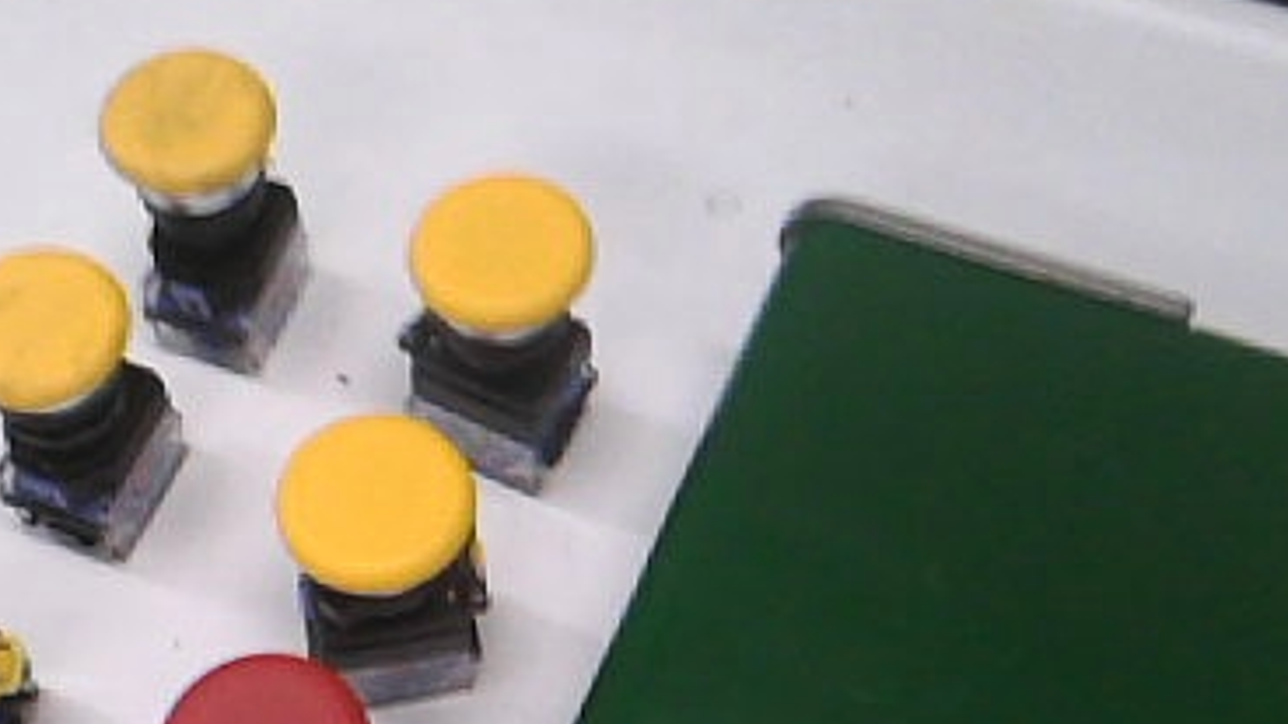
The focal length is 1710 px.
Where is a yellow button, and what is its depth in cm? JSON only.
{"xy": [372, 498], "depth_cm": 32.4}
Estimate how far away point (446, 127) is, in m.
0.453
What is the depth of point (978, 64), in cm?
45.3
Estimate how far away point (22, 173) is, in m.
0.457
